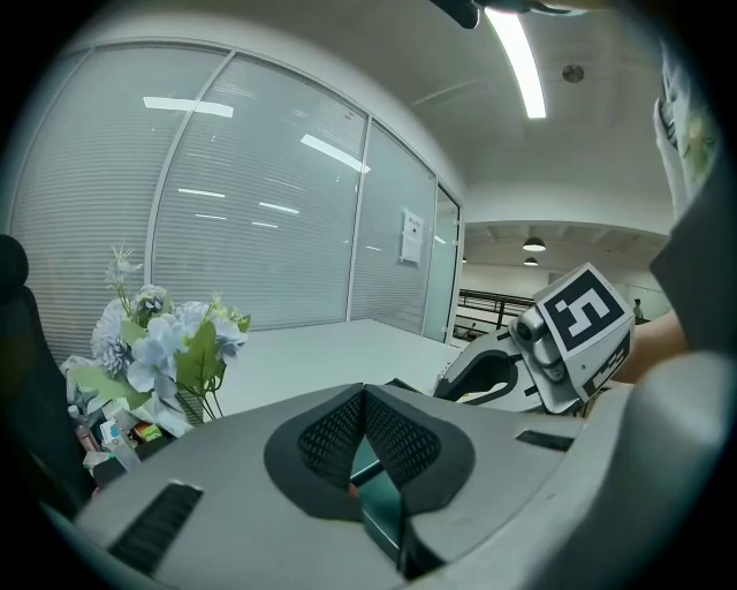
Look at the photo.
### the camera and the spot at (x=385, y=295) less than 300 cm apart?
yes

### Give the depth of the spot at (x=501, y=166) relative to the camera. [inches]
around 79.3 in

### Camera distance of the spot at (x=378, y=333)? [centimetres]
around 99.8 cm

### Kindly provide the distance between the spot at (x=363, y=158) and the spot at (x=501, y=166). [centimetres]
around 260.7 cm

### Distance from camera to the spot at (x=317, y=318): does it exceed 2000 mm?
no

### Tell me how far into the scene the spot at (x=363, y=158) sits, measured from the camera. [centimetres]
around 108.5 cm

